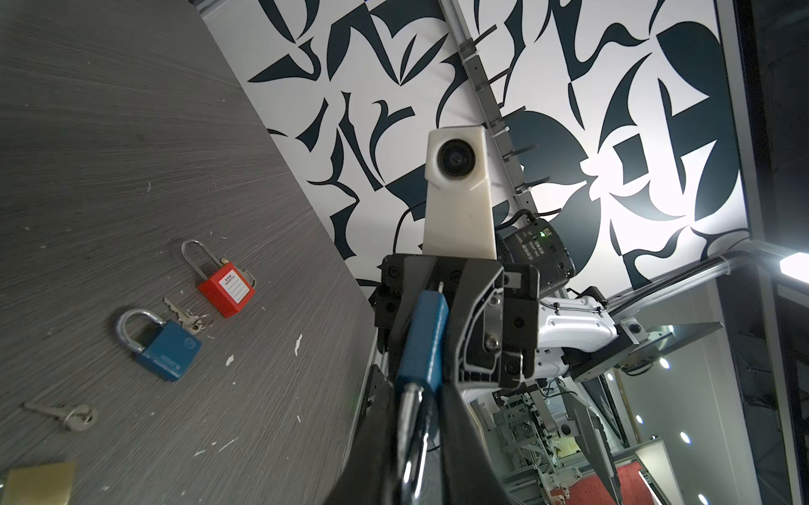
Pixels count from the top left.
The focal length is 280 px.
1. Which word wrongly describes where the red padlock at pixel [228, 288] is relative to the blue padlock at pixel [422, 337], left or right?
right
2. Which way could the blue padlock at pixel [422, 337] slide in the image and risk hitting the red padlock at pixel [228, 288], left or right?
left
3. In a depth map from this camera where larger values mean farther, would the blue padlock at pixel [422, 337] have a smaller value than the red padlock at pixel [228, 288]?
yes
